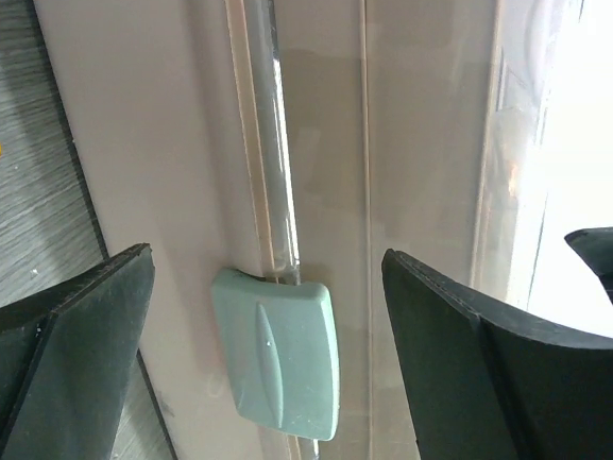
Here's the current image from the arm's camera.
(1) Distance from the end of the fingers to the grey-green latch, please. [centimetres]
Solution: 4.7 cm.
